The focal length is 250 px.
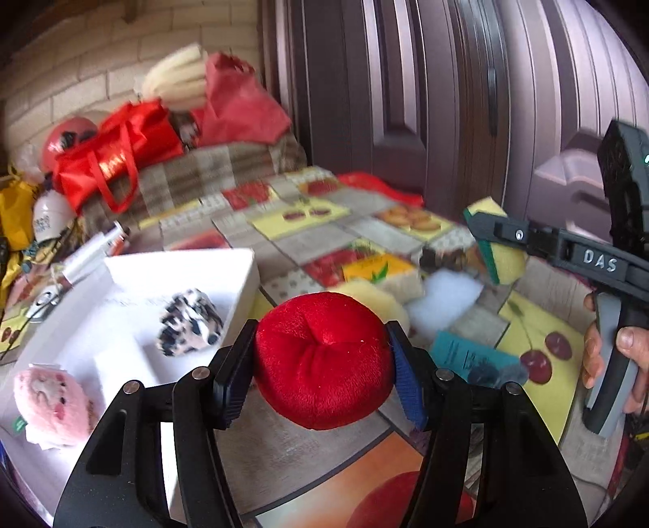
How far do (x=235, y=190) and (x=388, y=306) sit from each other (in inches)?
20.17

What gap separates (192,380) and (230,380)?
0.043ft

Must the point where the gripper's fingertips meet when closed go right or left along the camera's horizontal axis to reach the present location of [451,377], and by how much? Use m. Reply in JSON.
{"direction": "right", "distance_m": 0.044}

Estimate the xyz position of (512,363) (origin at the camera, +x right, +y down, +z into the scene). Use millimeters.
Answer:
(134, 68, 128)

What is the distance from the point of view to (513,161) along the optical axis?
43.5 cm

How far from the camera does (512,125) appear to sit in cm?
33.0

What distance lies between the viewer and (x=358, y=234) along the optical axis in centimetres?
35.9

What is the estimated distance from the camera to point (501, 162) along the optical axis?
1.241ft

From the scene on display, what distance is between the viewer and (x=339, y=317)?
0.349 ft

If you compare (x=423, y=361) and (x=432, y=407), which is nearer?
(x=432, y=407)

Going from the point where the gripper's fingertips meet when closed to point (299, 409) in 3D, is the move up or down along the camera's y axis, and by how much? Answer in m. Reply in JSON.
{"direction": "down", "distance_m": 0.019}

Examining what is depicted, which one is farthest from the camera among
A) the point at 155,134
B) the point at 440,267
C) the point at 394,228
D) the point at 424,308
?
the point at 155,134

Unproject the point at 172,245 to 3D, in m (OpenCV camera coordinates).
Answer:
(-0.256, -0.035, 0.377)

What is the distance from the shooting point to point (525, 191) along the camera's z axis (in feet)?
1.432

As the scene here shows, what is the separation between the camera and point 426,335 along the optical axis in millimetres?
194

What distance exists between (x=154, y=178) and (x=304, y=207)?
45.7 cm

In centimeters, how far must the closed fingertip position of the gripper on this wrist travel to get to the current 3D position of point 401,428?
8.7

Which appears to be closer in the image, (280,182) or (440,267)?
(440,267)

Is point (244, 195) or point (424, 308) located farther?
point (244, 195)

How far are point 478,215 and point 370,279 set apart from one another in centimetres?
9.9

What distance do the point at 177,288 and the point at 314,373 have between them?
24.9 centimetres

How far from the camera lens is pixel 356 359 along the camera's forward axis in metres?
0.091

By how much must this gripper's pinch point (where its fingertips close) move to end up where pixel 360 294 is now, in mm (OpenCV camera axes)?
(26, -16, 29)

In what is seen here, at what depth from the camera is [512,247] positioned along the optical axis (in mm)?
128

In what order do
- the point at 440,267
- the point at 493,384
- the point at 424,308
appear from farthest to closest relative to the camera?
1. the point at 440,267
2. the point at 424,308
3. the point at 493,384

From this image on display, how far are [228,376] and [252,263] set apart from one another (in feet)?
0.577

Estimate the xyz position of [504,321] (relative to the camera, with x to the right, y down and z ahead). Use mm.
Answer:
(181, 55, 195)
